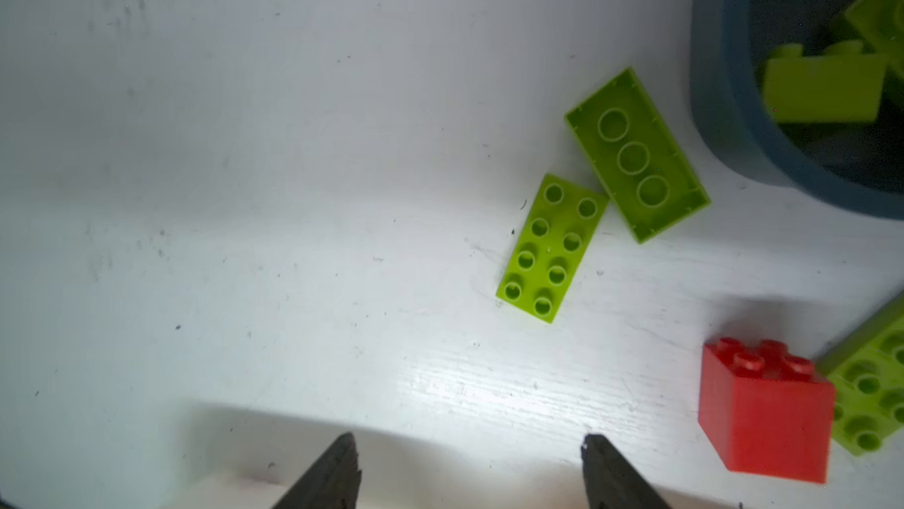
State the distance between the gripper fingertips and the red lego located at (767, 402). 0.120 metres
